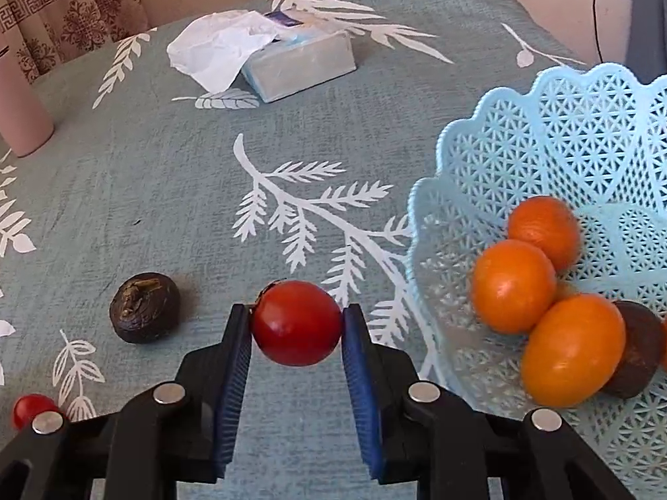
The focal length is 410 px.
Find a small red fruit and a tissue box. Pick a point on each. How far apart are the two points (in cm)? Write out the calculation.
Small red fruit: pixel (295, 318), depth ≈ 11.5 cm
Tissue box: pixel (317, 56), depth ≈ 33.1 cm
Offset in the image plane ≈ 16.8 cm
Depth offset = 33.1 − 11.5 = 21.6 cm
Straight-line distance = √(offset in the image plane² + depth offset²) = √(16.8² + 21.6²) = 27.4 cm
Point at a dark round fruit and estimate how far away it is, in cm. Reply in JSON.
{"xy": [144, 309], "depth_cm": 19.5}
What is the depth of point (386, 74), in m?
0.330
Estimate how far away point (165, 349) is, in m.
0.198
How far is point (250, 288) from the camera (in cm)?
21.4
